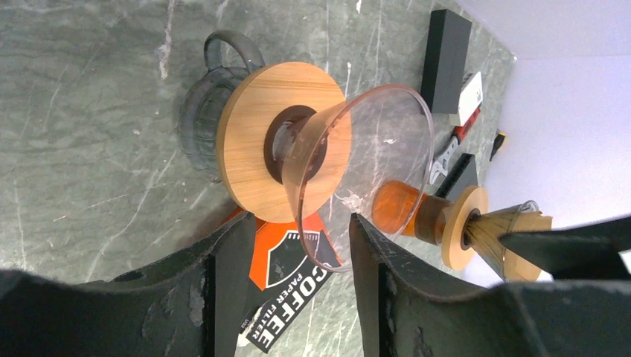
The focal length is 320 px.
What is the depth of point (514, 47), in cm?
76.0
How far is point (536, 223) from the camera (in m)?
0.355
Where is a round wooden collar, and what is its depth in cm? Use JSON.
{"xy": [472, 201], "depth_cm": 42.2}
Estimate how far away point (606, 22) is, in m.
0.570
